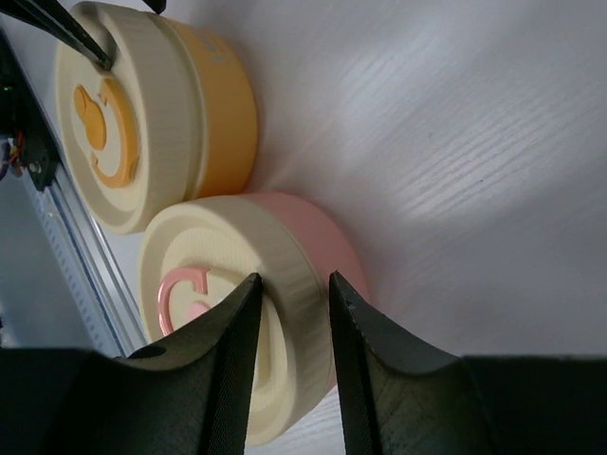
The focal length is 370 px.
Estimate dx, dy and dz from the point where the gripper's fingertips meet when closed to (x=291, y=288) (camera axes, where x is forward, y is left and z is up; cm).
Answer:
(-0.5, 0.1, -0.2)

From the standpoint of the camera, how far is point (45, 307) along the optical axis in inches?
20.65

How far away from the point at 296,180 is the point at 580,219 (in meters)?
0.126

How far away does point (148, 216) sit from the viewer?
18.6cm

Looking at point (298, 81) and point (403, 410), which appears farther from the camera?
point (298, 81)

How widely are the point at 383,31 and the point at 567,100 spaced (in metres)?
0.076

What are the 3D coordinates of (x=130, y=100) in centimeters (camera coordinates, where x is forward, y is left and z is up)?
(17.2, 8.1, 6.1)

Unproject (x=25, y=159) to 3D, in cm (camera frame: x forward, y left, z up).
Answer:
(43.8, 33.2, 8.5)

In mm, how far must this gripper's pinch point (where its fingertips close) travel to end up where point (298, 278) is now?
3

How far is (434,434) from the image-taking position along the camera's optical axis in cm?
4.4

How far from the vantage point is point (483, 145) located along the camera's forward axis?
141 mm

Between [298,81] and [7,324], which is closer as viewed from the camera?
[298,81]

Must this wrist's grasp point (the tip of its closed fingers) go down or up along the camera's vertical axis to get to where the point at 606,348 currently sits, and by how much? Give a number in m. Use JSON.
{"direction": "down", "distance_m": 0.021}

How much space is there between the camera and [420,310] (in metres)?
0.170

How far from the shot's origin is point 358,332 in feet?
0.290

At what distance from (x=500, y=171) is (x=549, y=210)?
0.072ft

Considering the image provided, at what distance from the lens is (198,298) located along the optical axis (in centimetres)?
17.7

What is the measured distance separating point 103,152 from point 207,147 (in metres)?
0.060

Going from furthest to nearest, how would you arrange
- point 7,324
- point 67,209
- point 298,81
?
point 7,324
point 67,209
point 298,81

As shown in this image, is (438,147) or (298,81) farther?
(298,81)

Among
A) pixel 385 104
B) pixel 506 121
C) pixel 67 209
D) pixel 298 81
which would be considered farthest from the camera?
pixel 67 209

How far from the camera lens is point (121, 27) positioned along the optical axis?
0.535 feet

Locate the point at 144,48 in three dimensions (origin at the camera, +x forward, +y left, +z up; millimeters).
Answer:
(163, 70, 81)

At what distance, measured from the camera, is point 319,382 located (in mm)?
156

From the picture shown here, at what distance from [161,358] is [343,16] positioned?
0.161 m

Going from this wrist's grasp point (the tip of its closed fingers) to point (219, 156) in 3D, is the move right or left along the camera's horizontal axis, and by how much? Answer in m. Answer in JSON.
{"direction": "left", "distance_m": 0.039}
